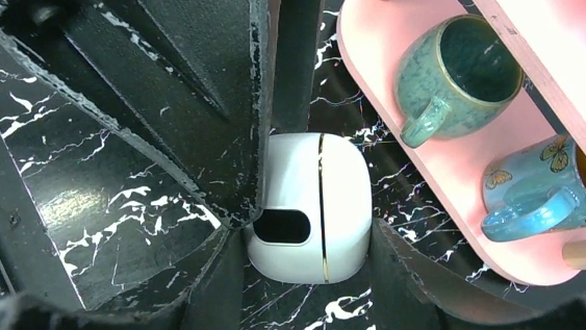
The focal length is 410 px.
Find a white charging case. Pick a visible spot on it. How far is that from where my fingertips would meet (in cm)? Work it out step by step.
Where the fingertips would meet: at (307, 225), depth ≈ 14.9 cm
White charging case: at (309, 237), depth ≈ 13.0 cm
Forward = object depth - fingertip depth = 13.0 - 14.9 = -1.9 cm
Right of the fingertips ≈ 0.1 cm
Down from the fingertips ≈ 0.2 cm
Straight-line distance = sqrt(forward^2 + right^2 + down^2) = sqrt((-1.9)^2 + 0.1^2 + 0.2^2) = 1.9 cm
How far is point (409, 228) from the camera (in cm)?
42.1
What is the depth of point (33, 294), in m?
0.315
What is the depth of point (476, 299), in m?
0.072
